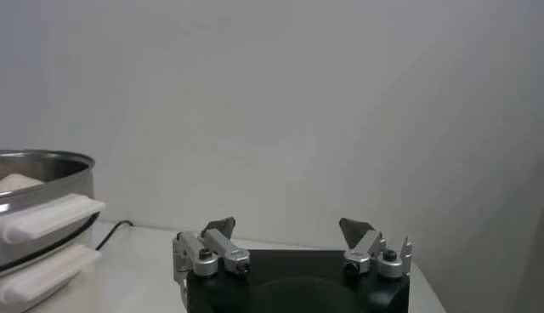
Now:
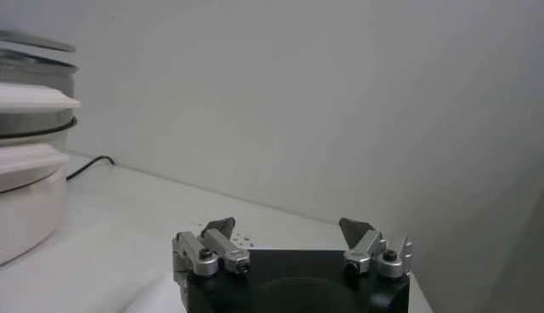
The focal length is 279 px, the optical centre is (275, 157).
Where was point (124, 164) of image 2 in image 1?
[141, 224]
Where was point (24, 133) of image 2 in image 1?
[60, 240]
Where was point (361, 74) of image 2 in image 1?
[353, 110]
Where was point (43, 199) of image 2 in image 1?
[81, 289]
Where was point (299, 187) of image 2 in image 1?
[311, 222]
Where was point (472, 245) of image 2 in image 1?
[487, 254]
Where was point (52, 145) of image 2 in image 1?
[83, 240]
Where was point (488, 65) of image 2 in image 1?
[470, 85]
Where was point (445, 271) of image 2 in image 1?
[467, 283]
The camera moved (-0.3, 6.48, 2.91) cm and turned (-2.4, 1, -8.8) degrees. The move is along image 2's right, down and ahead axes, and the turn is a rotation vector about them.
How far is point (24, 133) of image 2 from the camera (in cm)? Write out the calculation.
Same point in image 1: (60, 240)
Lens distortion: small
Corrected for the turn = (60, 240) rotated by (2.4, -1, 8.8) degrees = (45, 194)
Shift in y = 194 - 133 = 61 px
Pixels from centre = 194 - 157 = 37 px
Depth = (focal length * move down - pixels from centre * move ahead) / shift = (279 * 6.48 - 37 * 2.91) / 61 = (1807.92 - 107.67) / 61 = 1700.25 / 61 = 27.9 cm
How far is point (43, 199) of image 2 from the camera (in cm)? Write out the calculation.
Same point in image 1: (81, 289)
Lens distortion: small
Corrected for the turn = (81, 289) rotated by (2.4, -1, 8.8) degrees = (60, 245)
Shift in y = 245 - 199 = 46 px
Pixels from centre = 245 - 157 = 88 px
Depth = (focal length * move down - pixels from centre * move ahead) / shift = (279 * 6.48 - 88 * 2.91) / 46 = (1807.92 - 256.08) / 46 = 1551.84 / 46 = 33.7 cm
